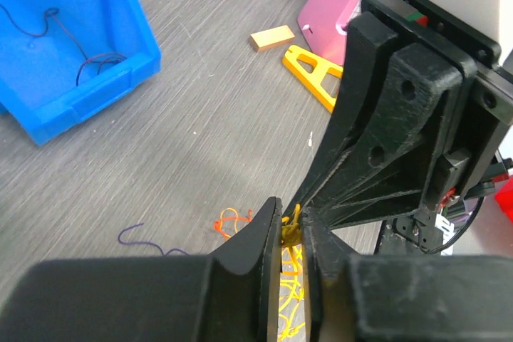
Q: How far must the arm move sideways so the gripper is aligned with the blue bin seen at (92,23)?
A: Left 23.8 cm.
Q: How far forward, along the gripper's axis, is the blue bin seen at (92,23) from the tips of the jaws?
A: About 28.4 cm.
